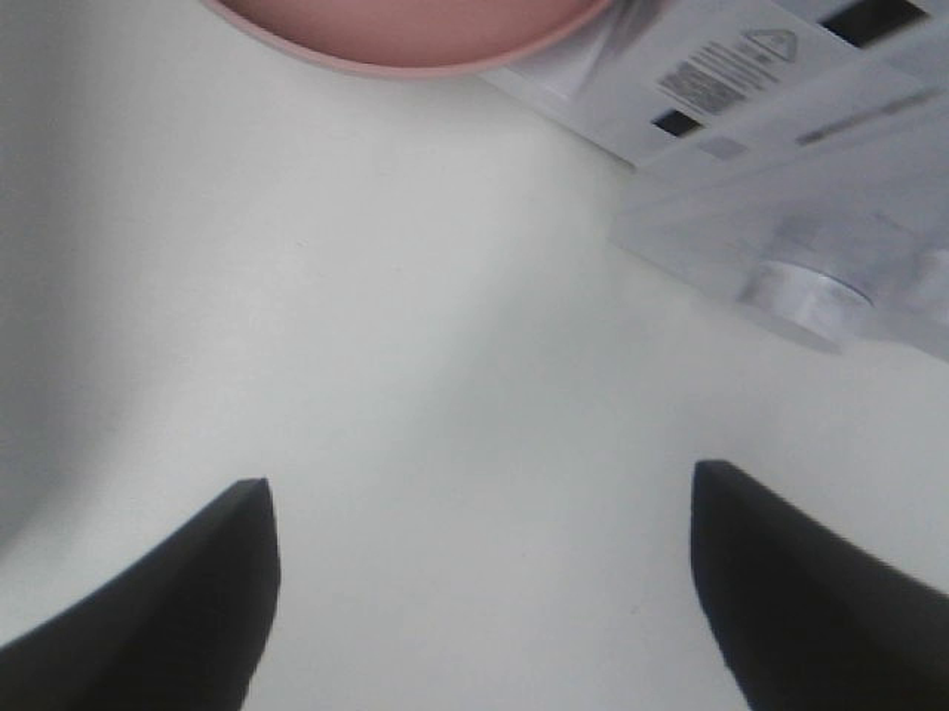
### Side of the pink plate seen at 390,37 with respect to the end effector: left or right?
Left.

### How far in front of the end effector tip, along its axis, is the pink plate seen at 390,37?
20.8 centimeters.

